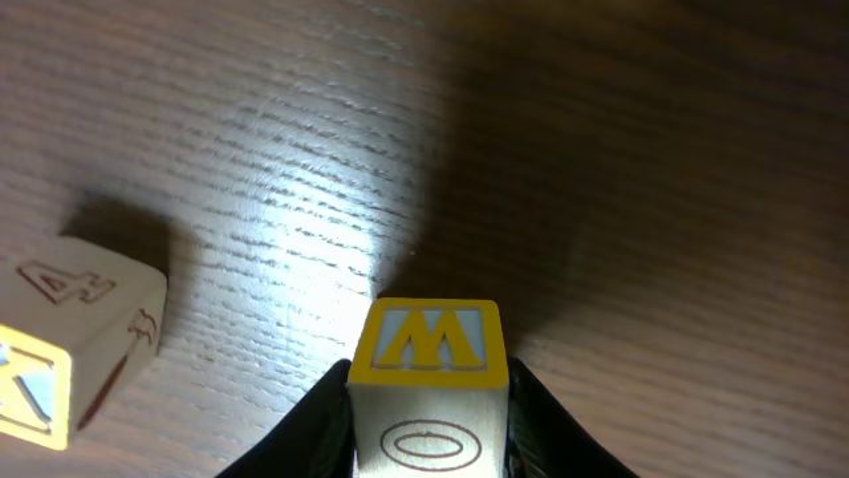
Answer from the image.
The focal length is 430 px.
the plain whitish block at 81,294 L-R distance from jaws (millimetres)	left by 74
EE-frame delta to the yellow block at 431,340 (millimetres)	right by 2 / up by 17 / back by 3
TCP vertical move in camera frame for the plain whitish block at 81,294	up
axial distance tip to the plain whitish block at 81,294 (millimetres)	7
